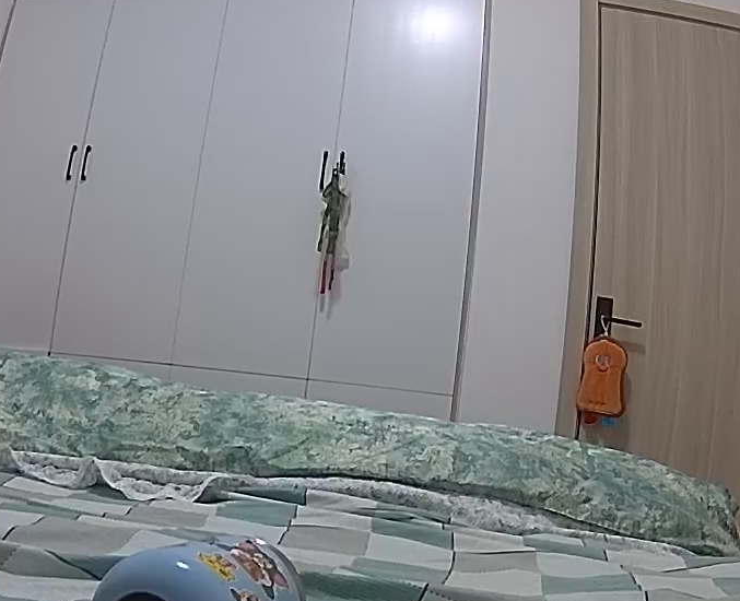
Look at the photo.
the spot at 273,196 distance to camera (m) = 2.48
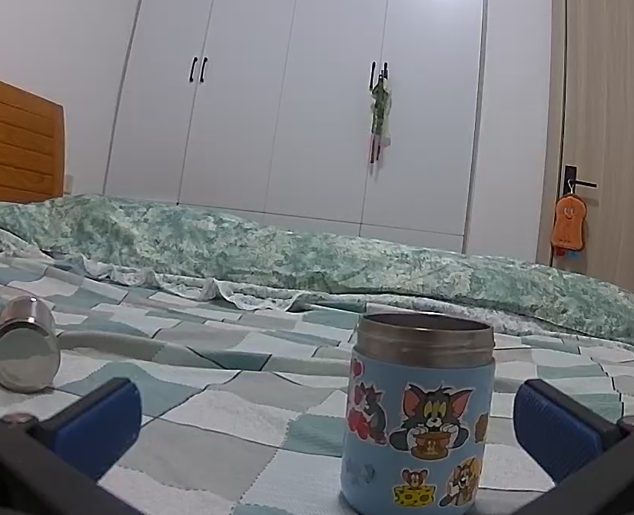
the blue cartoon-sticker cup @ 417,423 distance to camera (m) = 0.28
